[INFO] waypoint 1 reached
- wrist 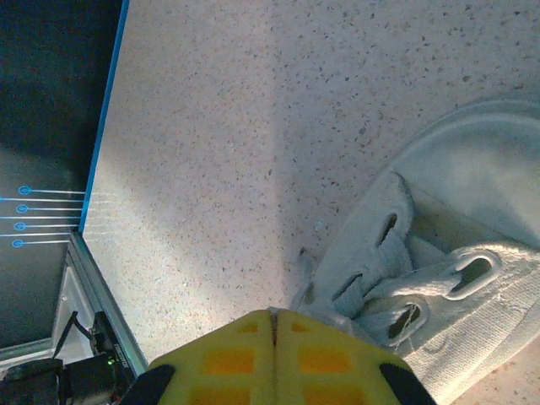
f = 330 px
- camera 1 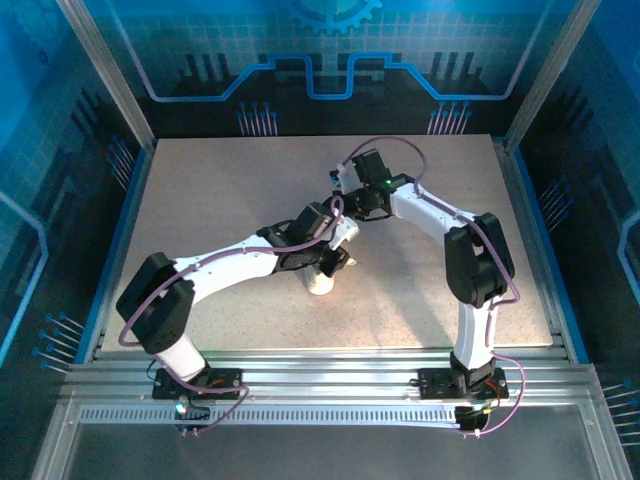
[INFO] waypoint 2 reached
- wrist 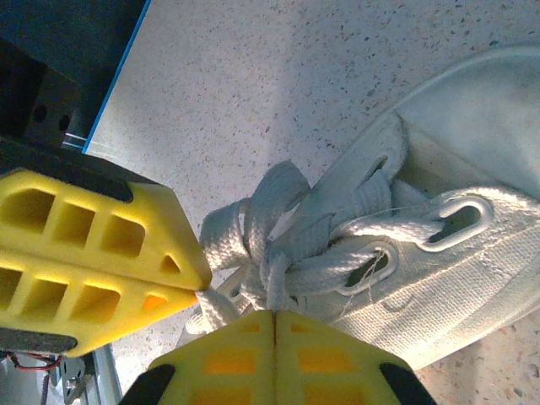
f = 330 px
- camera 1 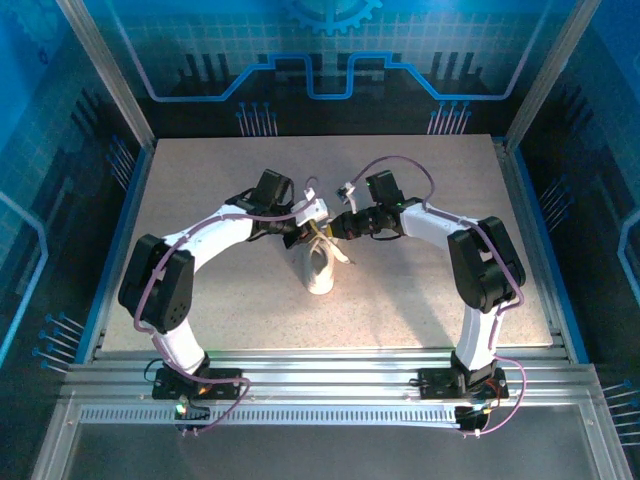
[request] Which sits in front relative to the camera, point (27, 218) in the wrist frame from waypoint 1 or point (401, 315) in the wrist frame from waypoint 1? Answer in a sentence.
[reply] Of point (27, 218) in the wrist frame from waypoint 1 and point (401, 315) in the wrist frame from waypoint 1, the shallower in depth is point (401, 315) in the wrist frame from waypoint 1.
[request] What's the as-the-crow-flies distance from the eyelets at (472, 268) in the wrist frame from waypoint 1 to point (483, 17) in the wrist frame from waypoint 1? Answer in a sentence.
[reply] The eyelets at (472, 268) in the wrist frame from waypoint 1 and point (483, 17) in the wrist frame from waypoint 1 sit about 133 millimetres from each other.
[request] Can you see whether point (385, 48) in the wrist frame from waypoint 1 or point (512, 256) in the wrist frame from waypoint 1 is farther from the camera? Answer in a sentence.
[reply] Of point (385, 48) in the wrist frame from waypoint 1 and point (512, 256) in the wrist frame from waypoint 1, the more distant from the viewpoint is point (385, 48) in the wrist frame from waypoint 1.
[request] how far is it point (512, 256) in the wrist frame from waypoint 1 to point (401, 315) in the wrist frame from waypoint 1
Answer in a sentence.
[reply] The 3D distance between point (512, 256) in the wrist frame from waypoint 1 and point (401, 315) in the wrist frame from waypoint 1 comes to 45 millimetres.
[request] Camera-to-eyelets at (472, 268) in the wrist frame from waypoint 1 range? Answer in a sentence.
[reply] The range from the camera to the eyelets at (472, 268) in the wrist frame from waypoint 1 is 122 millimetres.
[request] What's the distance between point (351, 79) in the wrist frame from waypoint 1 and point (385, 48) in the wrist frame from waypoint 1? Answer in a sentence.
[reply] From point (351, 79) in the wrist frame from waypoint 1 to point (385, 48) in the wrist frame from waypoint 1 it is 27 millimetres.
